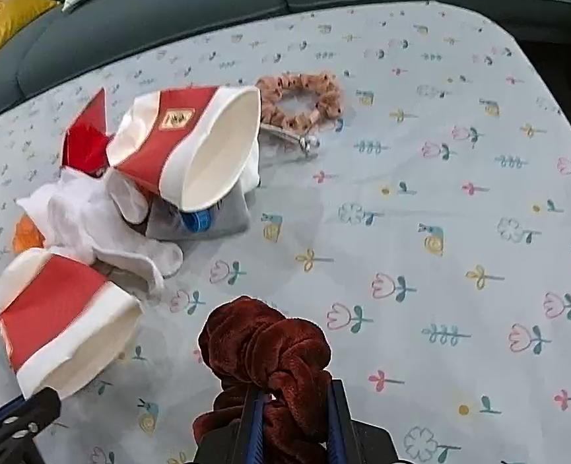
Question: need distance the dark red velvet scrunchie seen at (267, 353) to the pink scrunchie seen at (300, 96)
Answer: about 25.7 cm

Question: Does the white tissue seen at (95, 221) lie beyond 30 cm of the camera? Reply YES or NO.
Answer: NO

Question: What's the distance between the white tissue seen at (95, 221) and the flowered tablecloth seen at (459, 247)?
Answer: about 22.9 cm

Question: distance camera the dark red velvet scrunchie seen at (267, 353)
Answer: about 11.3 cm

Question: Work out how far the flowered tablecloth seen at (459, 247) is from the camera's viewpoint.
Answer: about 21.8 cm

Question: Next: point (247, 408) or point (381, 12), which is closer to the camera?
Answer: point (247, 408)

